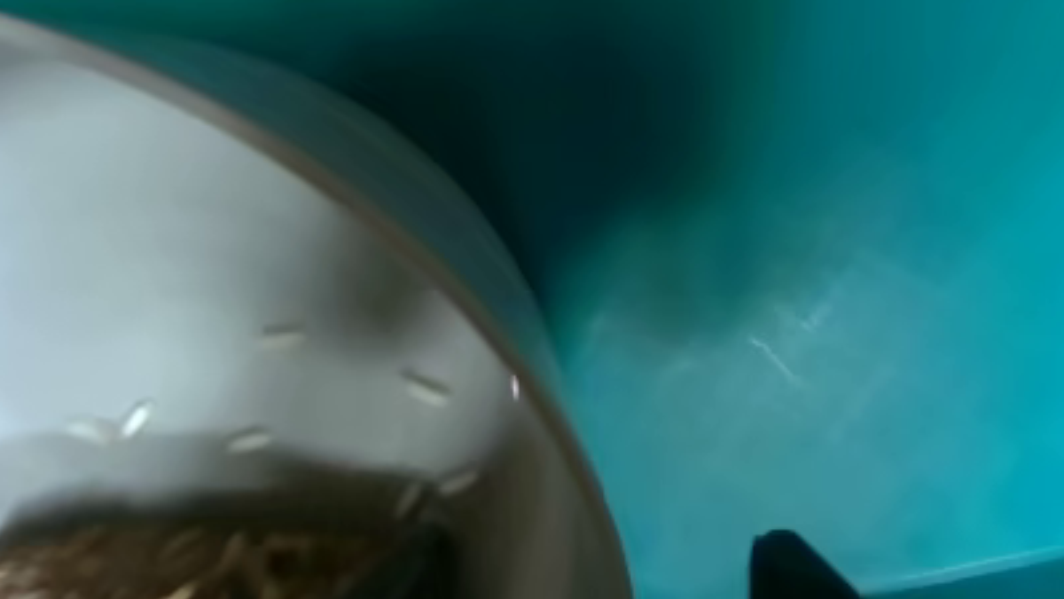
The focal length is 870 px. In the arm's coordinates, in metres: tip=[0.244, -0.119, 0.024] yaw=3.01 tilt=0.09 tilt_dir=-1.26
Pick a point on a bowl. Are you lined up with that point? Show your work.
Bowl: pixel (134, 283)
Spot straight below the gripper: (608, 414)
Gap right in the image ≈ -0.064 m
Gap up in the image ≈ 0.020 m
Image right, in the arm's axes = (cos(yaw), sin(yaw)) = (cos(3.01), sin(3.01)) = (-0.991, 0.131)
Image up, in the arm's axes = (-sin(yaw), cos(yaw)) = (-0.131, -0.991)
Move = gap right · image right + gap up · image up = -0.064 · (-0.991, 0.131) + 0.020 · (-0.131, -0.991) = (0.061, -0.028) m
Goal = tip + move = (0.244, -0.119) + (0.061, -0.028) = (0.305, -0.147) m
Length of the move = √(0.061² + (-0.028)²) = 0.067 m
Lined up (within 0.02 m)? 0.067 ≥ 0.02, so no
